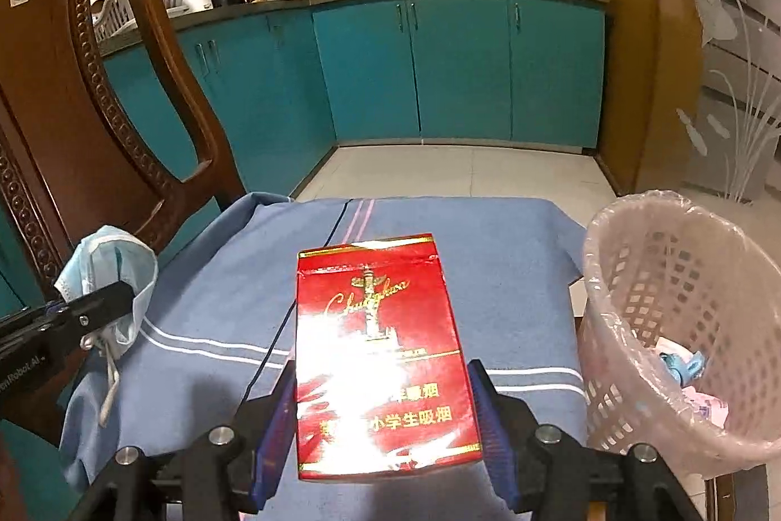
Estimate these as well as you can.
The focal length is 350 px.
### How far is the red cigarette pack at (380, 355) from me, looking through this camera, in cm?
10.6 cm

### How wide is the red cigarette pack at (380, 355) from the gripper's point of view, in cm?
5.3 cm

